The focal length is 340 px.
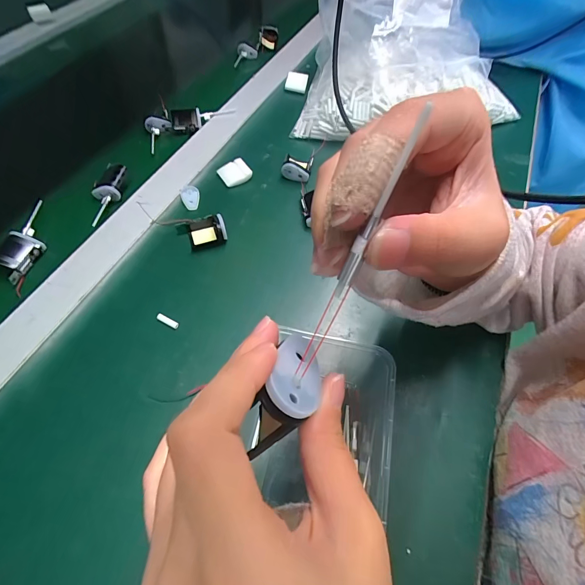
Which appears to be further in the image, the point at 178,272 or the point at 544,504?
the point at 178,272

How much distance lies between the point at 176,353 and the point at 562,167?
832 millimetres

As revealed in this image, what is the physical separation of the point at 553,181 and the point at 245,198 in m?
0.708

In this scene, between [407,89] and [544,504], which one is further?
[407,89]

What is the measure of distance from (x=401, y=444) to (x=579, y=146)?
2.446ft

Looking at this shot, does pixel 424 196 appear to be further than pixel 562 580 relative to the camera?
No

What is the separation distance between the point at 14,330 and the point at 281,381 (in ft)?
1.067

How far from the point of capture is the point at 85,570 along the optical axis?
235 mm

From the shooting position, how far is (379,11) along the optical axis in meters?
0.421

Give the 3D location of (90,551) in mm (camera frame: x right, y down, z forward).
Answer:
(-144, 184, 241)

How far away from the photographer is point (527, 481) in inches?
8.86

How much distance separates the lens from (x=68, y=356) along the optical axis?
0.305 m

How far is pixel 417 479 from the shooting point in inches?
10.32

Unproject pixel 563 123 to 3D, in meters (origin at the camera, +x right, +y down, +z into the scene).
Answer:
(0.517, -0.323, 0.646)

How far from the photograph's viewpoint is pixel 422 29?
0.425 metres

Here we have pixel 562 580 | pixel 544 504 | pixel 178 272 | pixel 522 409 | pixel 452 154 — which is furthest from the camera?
pixel 178 272

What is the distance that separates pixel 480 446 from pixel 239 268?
0.278m

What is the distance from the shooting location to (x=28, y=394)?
0.945 feet

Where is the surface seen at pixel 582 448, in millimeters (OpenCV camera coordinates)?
(174, 94, 202)

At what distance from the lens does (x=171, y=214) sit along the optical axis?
0.398m

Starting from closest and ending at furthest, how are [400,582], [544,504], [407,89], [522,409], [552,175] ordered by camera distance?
[544,504]
[400,582]
[522,409]
[407,89]
[552,175]

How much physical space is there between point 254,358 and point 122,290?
28.3cm

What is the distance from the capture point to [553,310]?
0.836 feet
